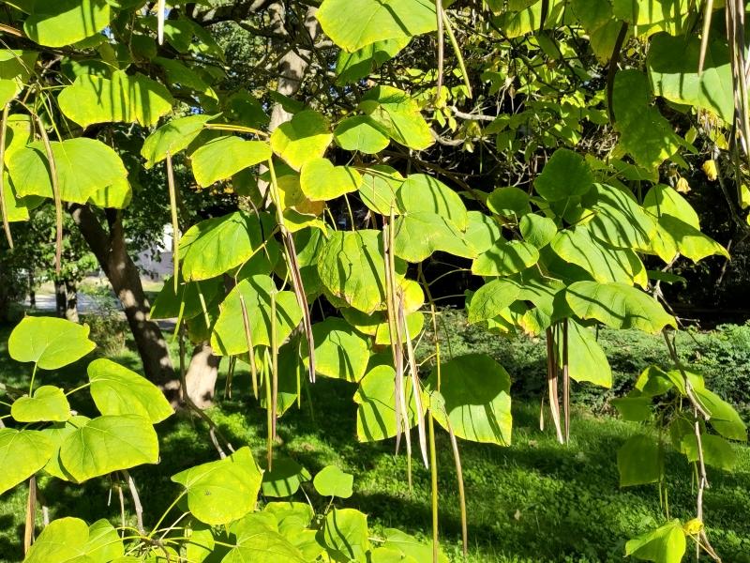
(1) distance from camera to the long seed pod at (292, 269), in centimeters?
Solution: 145.2 centimeters
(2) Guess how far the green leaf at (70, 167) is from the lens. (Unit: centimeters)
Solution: 159.3 centimeters
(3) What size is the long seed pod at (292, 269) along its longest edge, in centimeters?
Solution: 35.8 centimeters
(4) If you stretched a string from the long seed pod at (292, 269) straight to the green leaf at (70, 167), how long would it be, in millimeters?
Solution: 458 millimeters
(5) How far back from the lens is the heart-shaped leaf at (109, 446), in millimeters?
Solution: 1489 millimeters
